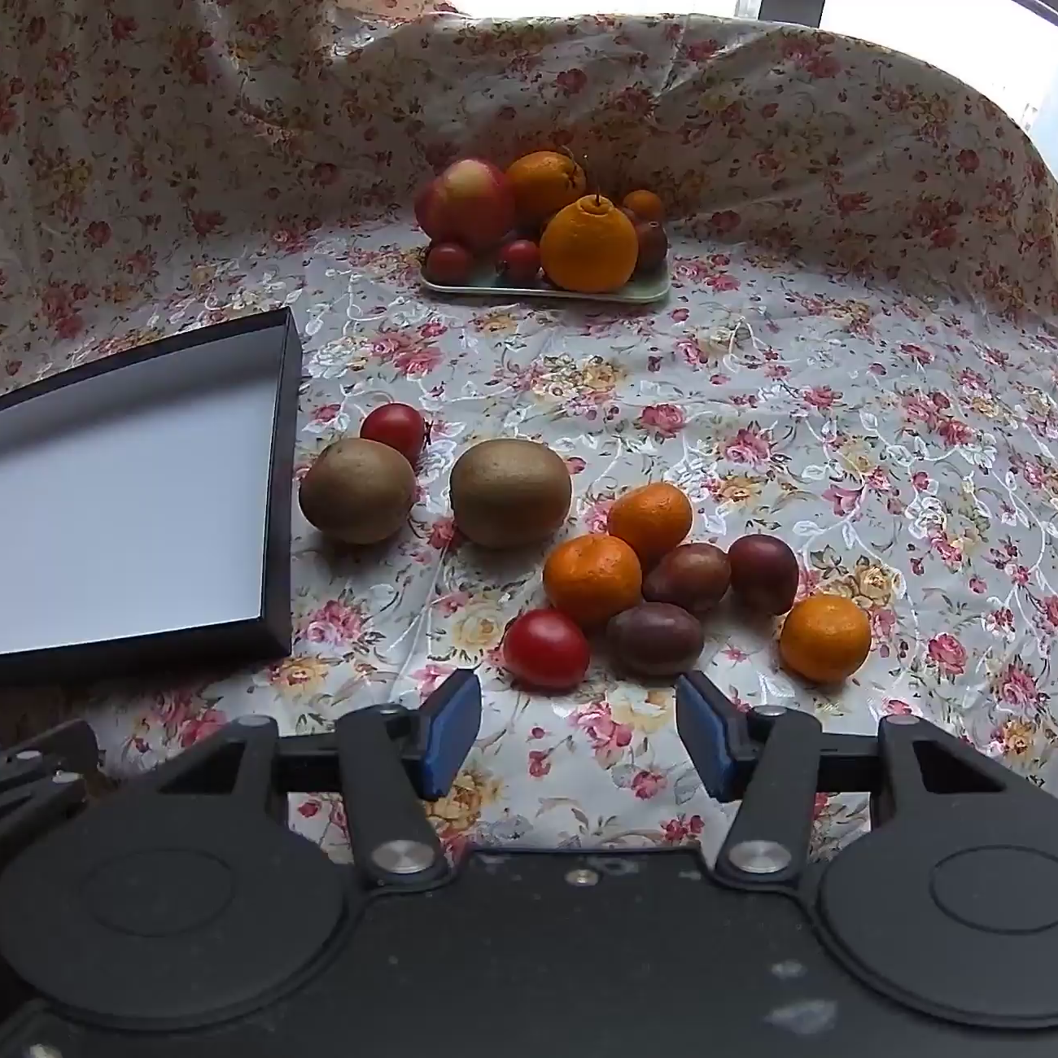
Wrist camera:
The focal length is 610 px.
- The red tomato located at (544, 648) width in centimeters? Number only.
= 3.6
- What does the mandarin located at (589, 574) measure across in centimeters? Number only.
= 4.2
- quick check: the red tomato located at (544, 648) or the box closer to cam?
= red tomato
